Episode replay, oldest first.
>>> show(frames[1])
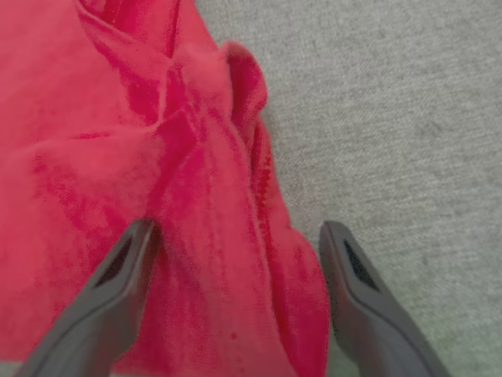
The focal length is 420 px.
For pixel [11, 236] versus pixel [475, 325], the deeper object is pixel [11, 236].
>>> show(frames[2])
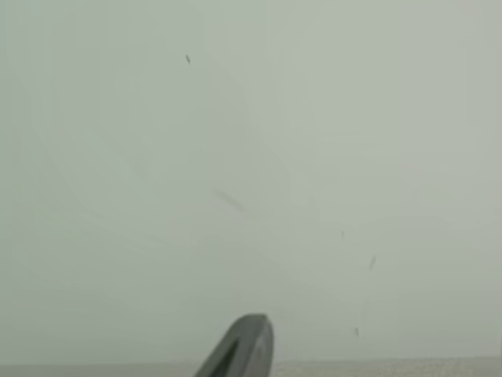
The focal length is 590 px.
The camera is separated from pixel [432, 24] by 59.0 cm.
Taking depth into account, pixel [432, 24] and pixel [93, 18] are 36.6 cm apart.
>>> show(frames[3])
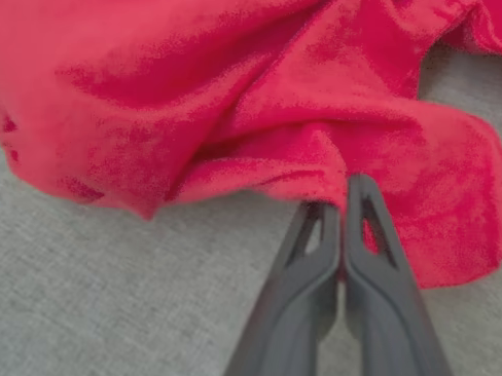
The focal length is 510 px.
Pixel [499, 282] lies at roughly 13.2 cm from the camera.
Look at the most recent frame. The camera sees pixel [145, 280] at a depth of 16.0 cm.
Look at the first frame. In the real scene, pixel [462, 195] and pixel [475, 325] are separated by 3.1 cm, point to point.
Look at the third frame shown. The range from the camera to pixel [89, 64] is 11.0 cm.
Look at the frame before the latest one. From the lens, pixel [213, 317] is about 75.6 cm away.
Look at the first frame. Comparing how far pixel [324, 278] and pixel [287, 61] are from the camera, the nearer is pixel [324, 278].
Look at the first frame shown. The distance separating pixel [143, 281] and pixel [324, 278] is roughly 4.1 cm.
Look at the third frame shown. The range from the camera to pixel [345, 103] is 11.4 cm.
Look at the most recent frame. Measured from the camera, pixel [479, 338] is 12.8 cm away.
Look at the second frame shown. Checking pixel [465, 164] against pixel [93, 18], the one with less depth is pixel [465, 164].
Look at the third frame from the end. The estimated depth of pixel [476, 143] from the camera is 10.9 cm.
